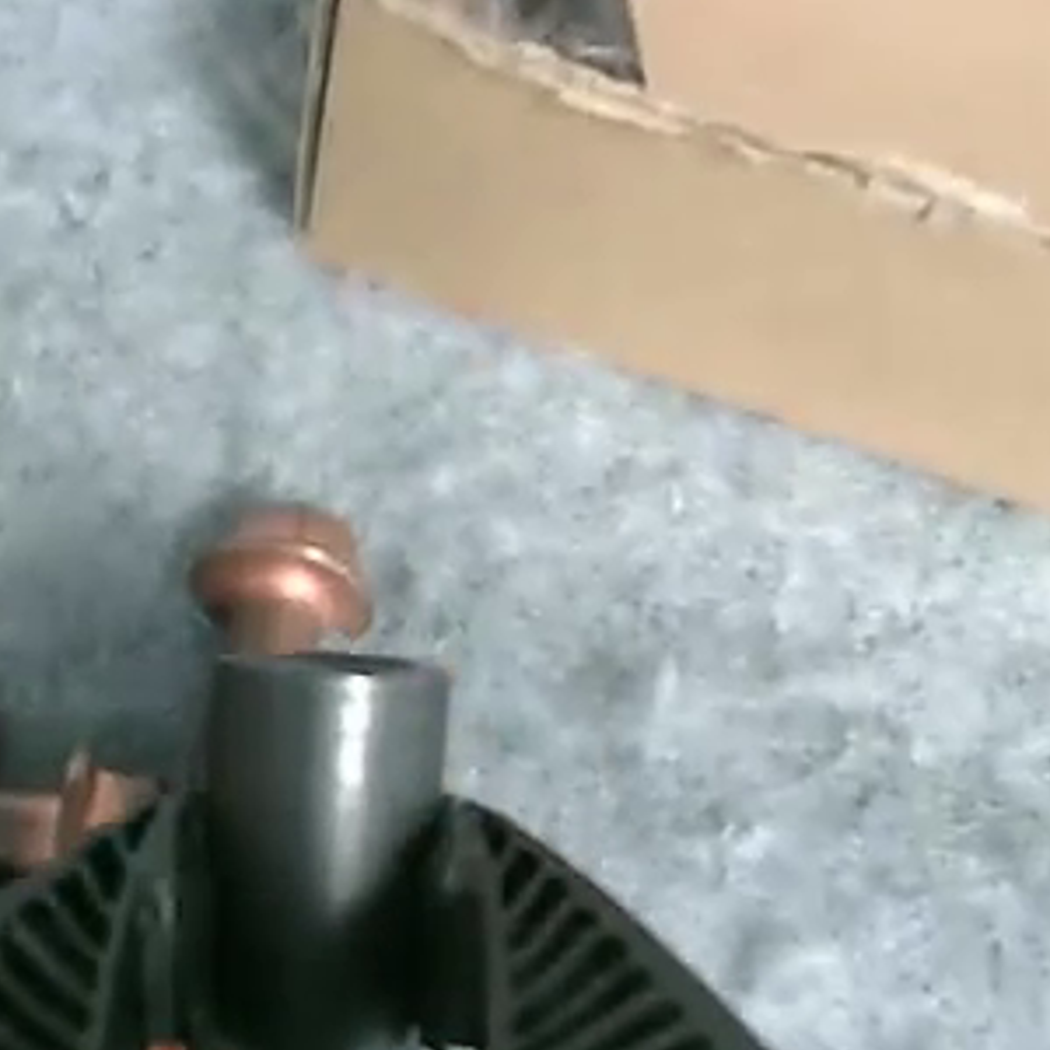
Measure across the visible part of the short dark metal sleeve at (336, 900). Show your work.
Physical size ≈ 1.8 cm
Endpoints: (184, 887), (425, 908)
Apparent size = sqrt((425 - 184)^2 + (908 - 887)^2) = 242 px
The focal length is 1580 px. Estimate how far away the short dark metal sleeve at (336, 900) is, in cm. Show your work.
Distance from the camera = focal length * physical size / apparent size = 1580 * 1.8 / 242 = 11.8 cm
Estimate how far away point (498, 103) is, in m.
0.173
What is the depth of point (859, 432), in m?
0.206
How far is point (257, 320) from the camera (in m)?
0.205
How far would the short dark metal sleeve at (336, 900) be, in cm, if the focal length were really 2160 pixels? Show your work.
Distance from the camera = focal length * physical size / apparent size = 2160 * 1.8 / 242 = 16.1 cm
